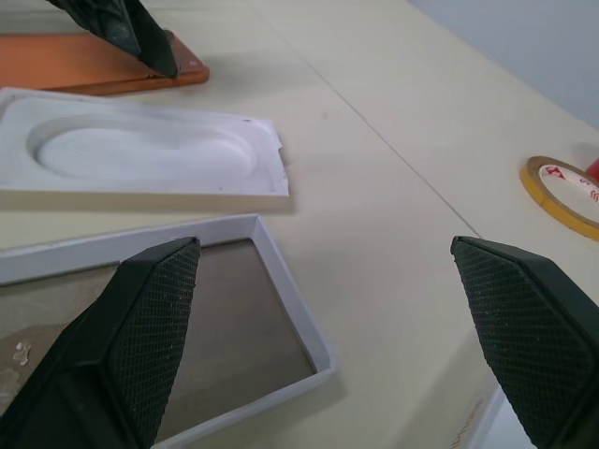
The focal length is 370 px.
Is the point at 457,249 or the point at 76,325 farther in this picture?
the point at 457,249

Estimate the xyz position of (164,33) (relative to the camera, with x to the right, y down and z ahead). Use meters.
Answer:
(-0.094, -0.137, 0.263)

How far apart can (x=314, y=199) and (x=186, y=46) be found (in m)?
0.224

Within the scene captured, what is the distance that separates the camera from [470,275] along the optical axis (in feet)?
0.307

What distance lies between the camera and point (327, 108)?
345 mm

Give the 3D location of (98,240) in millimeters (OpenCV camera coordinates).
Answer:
(-97, 8, 181)

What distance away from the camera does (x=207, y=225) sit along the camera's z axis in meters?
0.206

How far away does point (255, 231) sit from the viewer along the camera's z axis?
0.215m

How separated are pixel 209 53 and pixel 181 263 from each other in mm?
328

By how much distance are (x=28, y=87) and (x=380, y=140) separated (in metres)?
0.267

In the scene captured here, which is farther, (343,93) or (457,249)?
(343,93)

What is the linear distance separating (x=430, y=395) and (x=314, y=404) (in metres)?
0.060

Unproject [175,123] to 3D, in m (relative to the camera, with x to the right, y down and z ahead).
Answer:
(-0.087, -0.073, 0.267)

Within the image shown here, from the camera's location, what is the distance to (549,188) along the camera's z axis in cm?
34.7

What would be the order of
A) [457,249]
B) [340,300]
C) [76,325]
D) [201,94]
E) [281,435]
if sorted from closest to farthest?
[76,325] → [457,249] → [281,435] → [340,300] → [201,94]

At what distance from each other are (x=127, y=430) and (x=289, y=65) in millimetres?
387

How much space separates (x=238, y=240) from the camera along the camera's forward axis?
0.685ft

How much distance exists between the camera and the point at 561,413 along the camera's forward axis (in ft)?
0.203

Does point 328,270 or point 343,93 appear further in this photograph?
point 343,93

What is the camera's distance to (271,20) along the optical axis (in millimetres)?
467

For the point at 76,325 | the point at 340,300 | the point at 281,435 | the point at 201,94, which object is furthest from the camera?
the point at 201,94

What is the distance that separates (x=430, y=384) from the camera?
0.181 meters

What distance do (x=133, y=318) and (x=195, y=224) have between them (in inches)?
5.68
